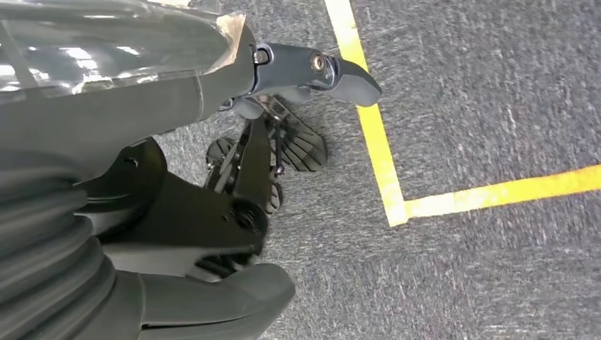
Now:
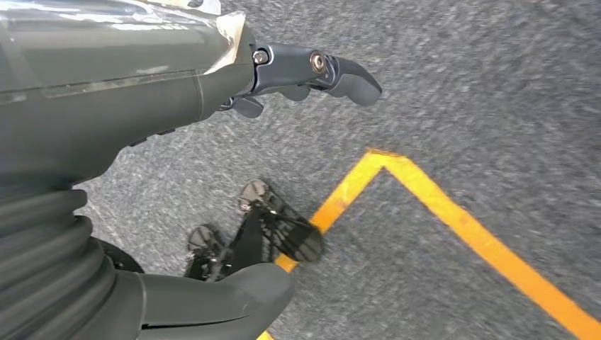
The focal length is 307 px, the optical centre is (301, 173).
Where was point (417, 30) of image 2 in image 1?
out of view
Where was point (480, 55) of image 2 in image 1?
out of view
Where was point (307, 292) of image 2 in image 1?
[312, 200]
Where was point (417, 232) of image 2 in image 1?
[428, 139]
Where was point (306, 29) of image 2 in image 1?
out of view
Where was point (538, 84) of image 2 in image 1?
out of view
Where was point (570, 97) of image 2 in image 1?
out of view
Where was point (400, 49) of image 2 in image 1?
out of view
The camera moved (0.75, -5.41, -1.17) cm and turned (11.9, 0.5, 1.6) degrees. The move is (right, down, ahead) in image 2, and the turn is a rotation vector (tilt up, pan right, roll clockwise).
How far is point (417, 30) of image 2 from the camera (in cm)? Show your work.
In image 1: out of view, so can't triangulate
Estimated depth: about 43.3 cm
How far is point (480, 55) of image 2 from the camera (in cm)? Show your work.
In image 1: out of view, so can't triangulate
Estimated depth: about 41.4 cm
